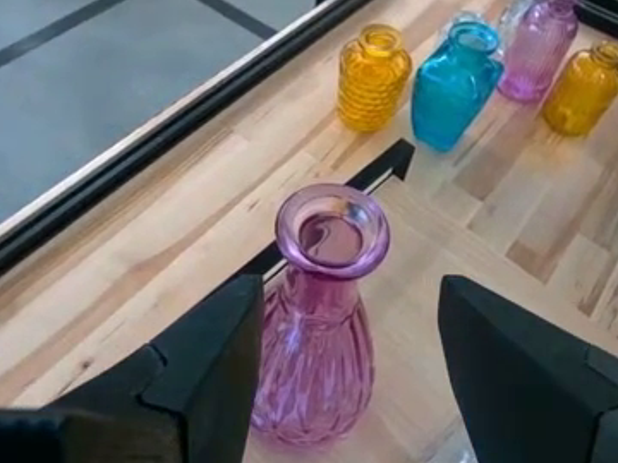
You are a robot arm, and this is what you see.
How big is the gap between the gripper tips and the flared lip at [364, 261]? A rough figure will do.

about 6 cm

